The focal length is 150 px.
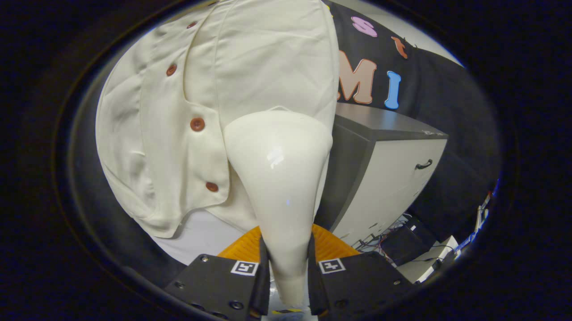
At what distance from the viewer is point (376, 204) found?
0.831 ft

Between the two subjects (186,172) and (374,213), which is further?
(374,213)

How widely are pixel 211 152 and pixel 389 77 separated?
0.958 m

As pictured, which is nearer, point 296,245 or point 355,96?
point 296,245

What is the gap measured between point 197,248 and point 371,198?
1.060 ft

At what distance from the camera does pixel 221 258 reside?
0.219 ft

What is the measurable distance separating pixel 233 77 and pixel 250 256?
0.564 ft

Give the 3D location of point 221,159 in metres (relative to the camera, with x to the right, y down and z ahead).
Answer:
(-0.065, -0.007, 0.127)

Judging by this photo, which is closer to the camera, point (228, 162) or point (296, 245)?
point (296, 245)

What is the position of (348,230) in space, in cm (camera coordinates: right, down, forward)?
(14.0, 17.5, 29.7)

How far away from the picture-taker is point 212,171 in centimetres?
12.9

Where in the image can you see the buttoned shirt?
(250, 58)

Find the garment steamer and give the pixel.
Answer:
(279, 178)

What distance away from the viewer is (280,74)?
11.5cm

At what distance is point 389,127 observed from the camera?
159mm

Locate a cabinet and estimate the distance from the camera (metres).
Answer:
(389,170), 0.192 metres

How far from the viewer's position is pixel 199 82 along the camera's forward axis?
97 mm

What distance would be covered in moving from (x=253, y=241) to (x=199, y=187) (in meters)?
0.086

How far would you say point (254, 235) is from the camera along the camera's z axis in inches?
4.53

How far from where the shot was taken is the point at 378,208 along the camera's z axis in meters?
0.279
